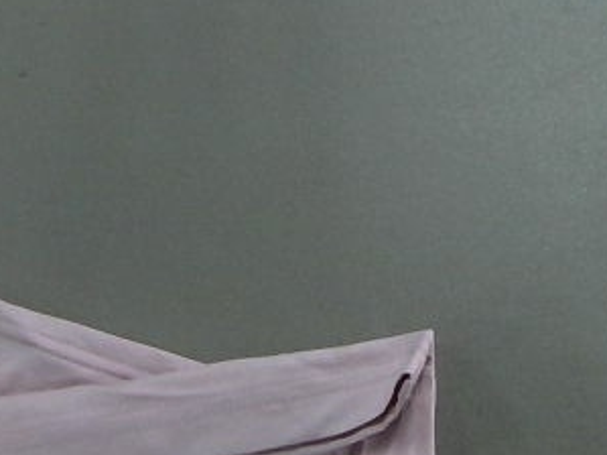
Say the depth of point x=116, y=415. (in centimeters)
31.0
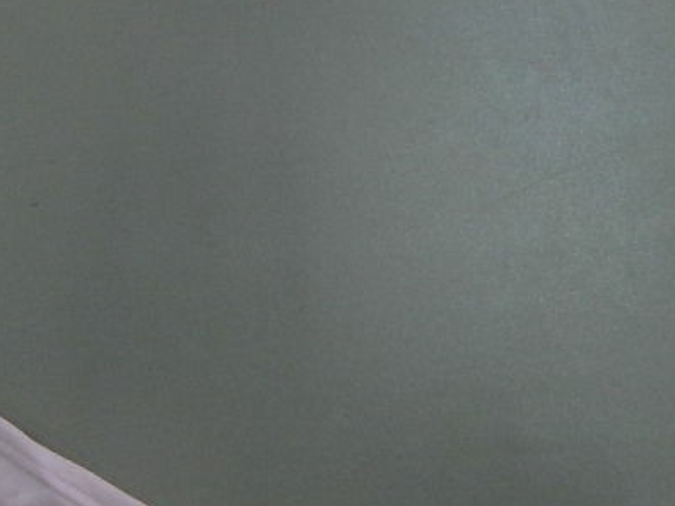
Say the depth of point x=106, y=176. (in centimeters)
35.2
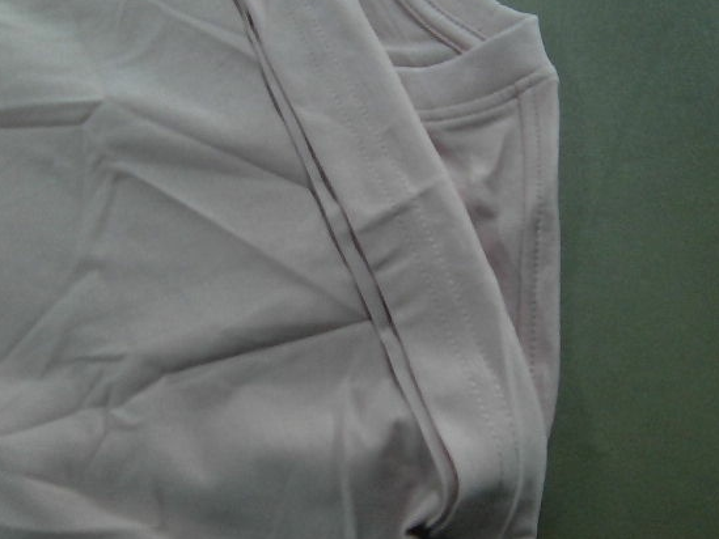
Say the depth of point x=136, y=278. (in centimeters)
18.0
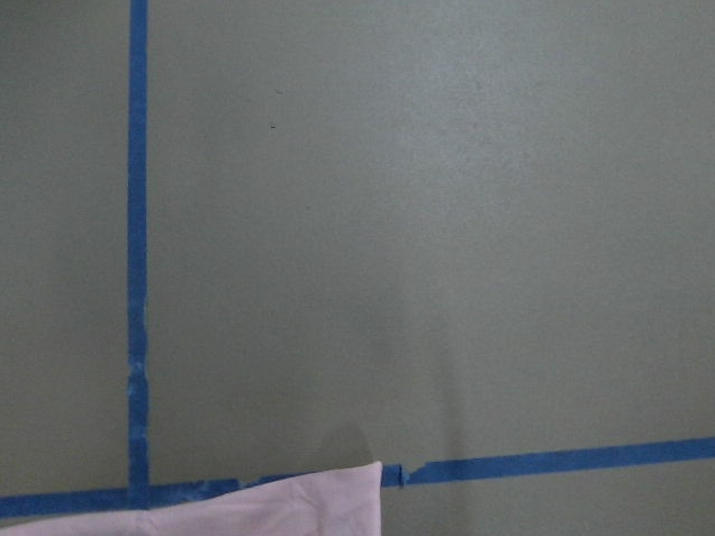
Say the depth of point x=539, y=280. (in centimeters)
27.3
